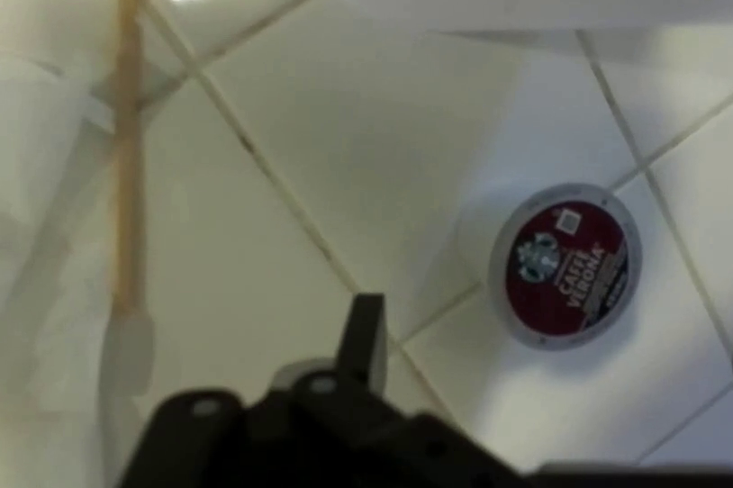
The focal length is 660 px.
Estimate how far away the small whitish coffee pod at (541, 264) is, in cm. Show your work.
Real span: about 4.9 cm
Opposite edges: (487, 295), (630, 215)
Apparent span = sqrt((630 - 487)^2 + (295 - 215)^2) = 164 px
Depth = focal length * real span / apparent span = 660 * 4.9 / 164 = 19.7 cm
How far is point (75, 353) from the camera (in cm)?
19.0
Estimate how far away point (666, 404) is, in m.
0.277
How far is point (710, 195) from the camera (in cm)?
25.7
